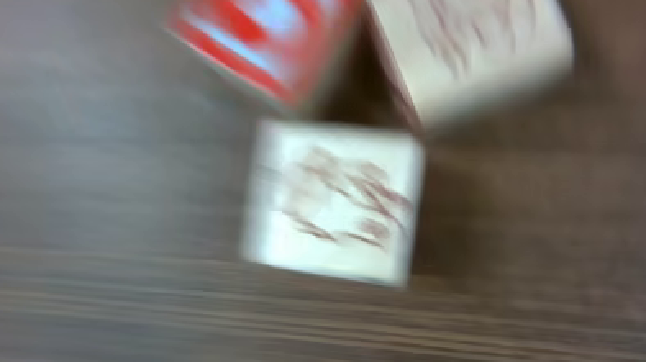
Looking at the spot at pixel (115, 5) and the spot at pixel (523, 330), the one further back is the spot at pixel (115, 5).
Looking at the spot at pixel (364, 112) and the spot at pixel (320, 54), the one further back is the spot at pixel (364, 112).
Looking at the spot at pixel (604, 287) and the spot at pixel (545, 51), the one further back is the spot at pixel (604, 287).
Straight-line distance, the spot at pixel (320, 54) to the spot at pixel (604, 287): 9 cm.
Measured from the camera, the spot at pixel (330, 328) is 14 cm away.
